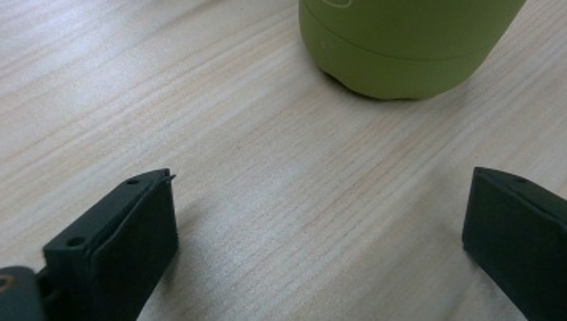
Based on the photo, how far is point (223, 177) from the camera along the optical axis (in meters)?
0.111

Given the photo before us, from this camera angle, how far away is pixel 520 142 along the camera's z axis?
0.116 m

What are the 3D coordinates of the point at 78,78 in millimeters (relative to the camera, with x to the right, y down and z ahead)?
(-78, -31, 132)

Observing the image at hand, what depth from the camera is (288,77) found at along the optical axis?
0.430ft

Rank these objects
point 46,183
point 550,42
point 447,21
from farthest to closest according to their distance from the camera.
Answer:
point 550,42 → point 46,183 → point 447,21

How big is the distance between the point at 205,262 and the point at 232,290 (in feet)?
0.036

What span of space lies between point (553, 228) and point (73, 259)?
0.083 meters

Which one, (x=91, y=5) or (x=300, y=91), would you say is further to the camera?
(x=91, y=5)

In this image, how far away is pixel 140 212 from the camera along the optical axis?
71 millimetres

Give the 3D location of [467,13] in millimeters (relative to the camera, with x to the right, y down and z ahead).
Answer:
(46, -37, 85)

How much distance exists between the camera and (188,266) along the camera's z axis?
9.8 centimetres

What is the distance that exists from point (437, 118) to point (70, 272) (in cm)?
11.5

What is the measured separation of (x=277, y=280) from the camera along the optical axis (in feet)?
0.314

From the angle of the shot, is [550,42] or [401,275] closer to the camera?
[401,275]

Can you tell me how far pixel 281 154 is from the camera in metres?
0.115

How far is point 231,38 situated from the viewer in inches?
5.57

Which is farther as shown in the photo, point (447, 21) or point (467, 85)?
point (467, 85)

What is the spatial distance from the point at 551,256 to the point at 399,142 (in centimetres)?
6.1

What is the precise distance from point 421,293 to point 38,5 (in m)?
0.189

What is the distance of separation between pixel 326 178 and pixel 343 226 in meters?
0.016

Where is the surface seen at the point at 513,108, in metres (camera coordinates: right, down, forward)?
(0.084, -0.019, 0.122)

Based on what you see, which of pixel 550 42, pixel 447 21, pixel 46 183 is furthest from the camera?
pixel 550 42

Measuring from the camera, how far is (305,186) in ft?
0.358
